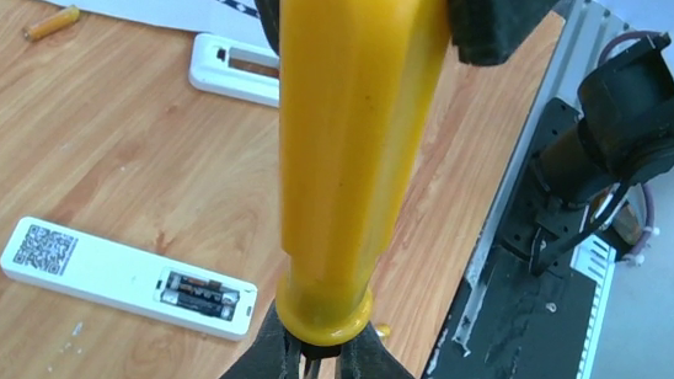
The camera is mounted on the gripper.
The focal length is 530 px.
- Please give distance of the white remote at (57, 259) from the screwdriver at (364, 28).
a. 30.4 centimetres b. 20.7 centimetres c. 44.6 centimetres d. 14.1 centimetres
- a. 30.4 centimetres
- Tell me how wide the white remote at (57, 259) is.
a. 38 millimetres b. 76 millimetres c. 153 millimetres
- a. 38 millimetres
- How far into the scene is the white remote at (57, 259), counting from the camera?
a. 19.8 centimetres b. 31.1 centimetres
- b. 31.1 centimetres
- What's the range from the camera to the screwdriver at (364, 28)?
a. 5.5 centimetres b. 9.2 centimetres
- a. 5.5 centimetres
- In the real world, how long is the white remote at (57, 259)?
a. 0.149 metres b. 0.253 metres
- a. 0.149 metres
